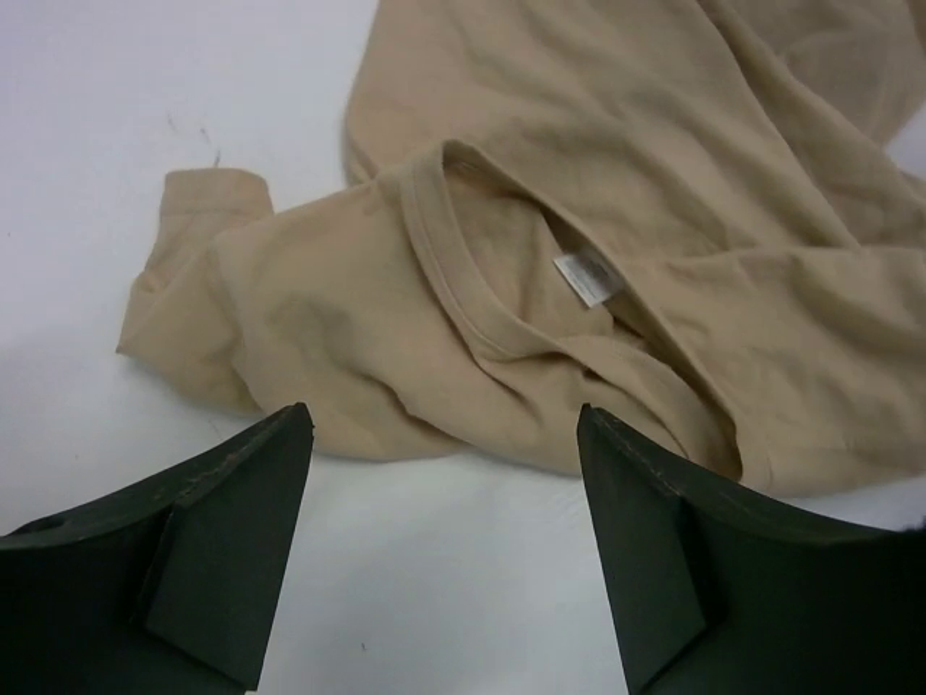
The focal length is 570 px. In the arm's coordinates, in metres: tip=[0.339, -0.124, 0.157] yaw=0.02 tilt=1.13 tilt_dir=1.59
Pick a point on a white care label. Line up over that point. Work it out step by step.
White care label: at (586, 271)
Where the gripper would land: (457, 459)
Offset right in the image ≈ 0.069 m
Offset up in the image ≈ 0.094 m
Image right, in the arm's axes = (cos(yaw), sin(yaw)) = (cos(0.02), sin(0.02)) = (1.000, 0.020)
Image up, in the arm's axes = (-sin(yaw), cos(yaw)) = (-0.020, 1.000)
Move = offset right × image right + offset up × image up = 0.069 × (1.000, 0.020) + 0.094 × (-0.020, 1.000) = (0.067, 0.095) m
Target = tip + move = (0.339, -0.124) + (0.067, 0.095) = (0.406, -0.029) m
Distance to move = √(0.067² + 0.095²) = 0.116 m
Already lined up (within 0.02 m)? 0.116 ≥ 0.02, so no
